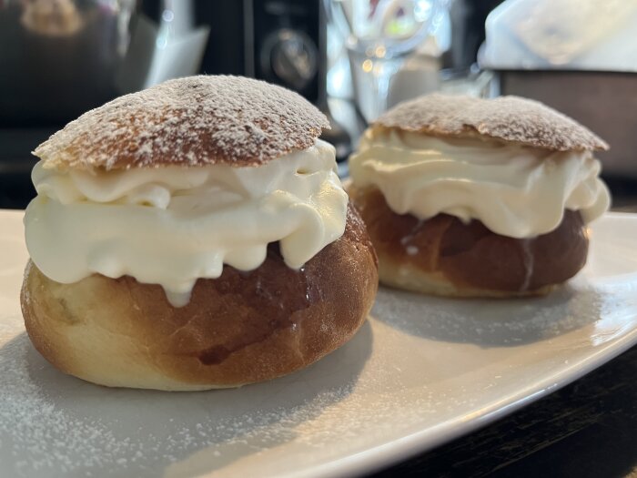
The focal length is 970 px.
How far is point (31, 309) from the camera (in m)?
0.256
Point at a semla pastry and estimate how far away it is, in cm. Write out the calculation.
Location: (193, 240)
Edge pixels: (29, 262), (359, 218)
Span in the image = √((359 - 29)² + (262 - 218)²) = 333 px
Real span ≈ 8.5 cm
Depth = focal length × real span / span in the image = 970 × 8.5 / 333 = 24.8 cm
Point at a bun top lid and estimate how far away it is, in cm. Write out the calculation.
Location: (189, 127)
Edge pixels: (34, 152), (320, 114)
Span in the image = √((320 - 34)² + (152 - 114)²) = 289 px
Real span ≈ 7.3 cm
Depth = focal length × real span / span in the image = 970 × 7.3 / 289 = 24.5 cm
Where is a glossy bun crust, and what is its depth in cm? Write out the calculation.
Location: (209, 321)
Edge pixels: (32, 340), (373, 297)
Span in the image = √((373 - 32)² + (340 - 297)²) = 344 px
Real span ≈ 8.8 cm
Depth = focal length × real span / span in the image = 970 × 8.8 / 344 = 24.8 cm
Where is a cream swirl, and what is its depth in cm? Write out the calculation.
Location: (183, 219)
Edge pixels: (27, 233), (347, 200)
Span in the image = √((347 - 27)² + (233 - 200)²) = 322 px
Real span ≈ 8.1 cm
Depth = focal length × real span / span in the image = 970 × 8.1 / 322 = 24.4 cm
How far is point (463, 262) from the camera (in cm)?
31.6
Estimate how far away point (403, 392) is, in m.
0.248
